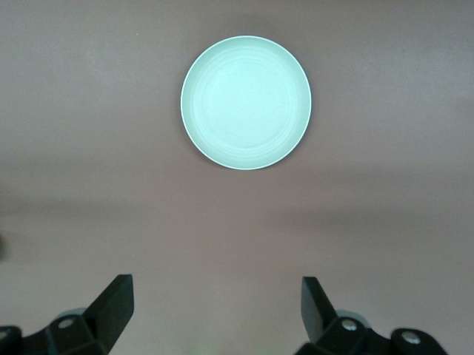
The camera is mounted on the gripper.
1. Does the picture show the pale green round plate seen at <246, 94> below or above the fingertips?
above
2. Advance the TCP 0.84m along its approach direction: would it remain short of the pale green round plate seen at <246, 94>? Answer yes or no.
no
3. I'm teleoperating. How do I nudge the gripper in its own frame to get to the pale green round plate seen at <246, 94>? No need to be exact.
3cm to the right, then 17cm up, then 37cm forward
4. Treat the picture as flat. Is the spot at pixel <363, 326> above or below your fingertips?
below
